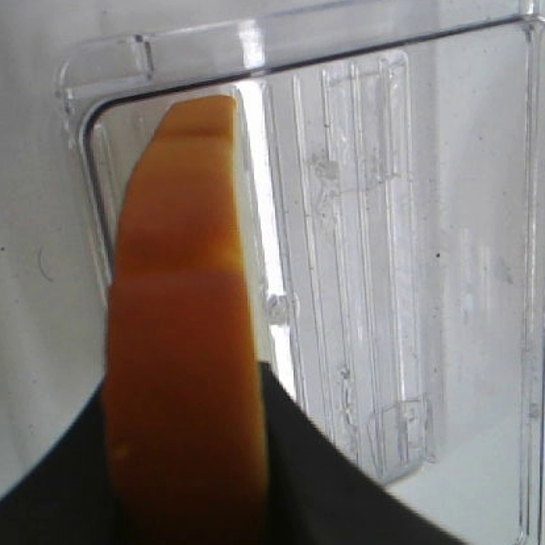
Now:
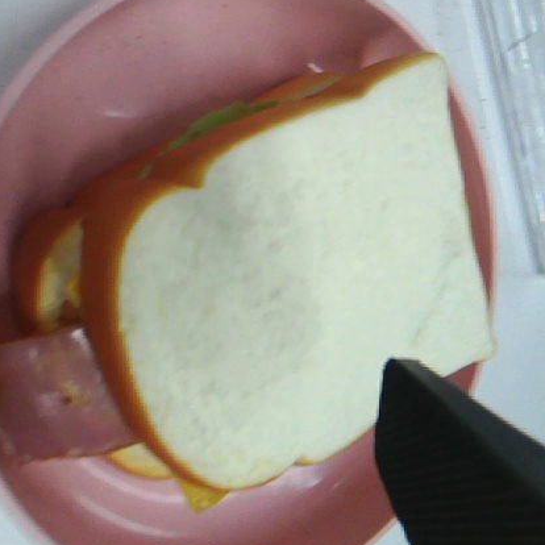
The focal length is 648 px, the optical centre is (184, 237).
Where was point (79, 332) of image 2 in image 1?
out of view
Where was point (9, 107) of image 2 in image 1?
out of view
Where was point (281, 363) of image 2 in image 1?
out of view
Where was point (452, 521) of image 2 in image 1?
on the gripper
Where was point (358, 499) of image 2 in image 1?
out of view
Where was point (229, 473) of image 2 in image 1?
out of view
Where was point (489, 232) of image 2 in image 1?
out of view
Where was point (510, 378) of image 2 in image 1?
out of view
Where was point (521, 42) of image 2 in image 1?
out of view
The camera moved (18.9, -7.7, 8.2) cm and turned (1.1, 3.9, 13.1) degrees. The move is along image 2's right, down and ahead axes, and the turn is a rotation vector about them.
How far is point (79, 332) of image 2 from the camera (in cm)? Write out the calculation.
Match in image 1: out of view, so can't triangulate
Estimated depth ≈ 17.4 cm
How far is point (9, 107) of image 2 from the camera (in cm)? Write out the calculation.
Match in image 1: out of view, so can't triangulate
Estimated depth ≈ 16.7 cm
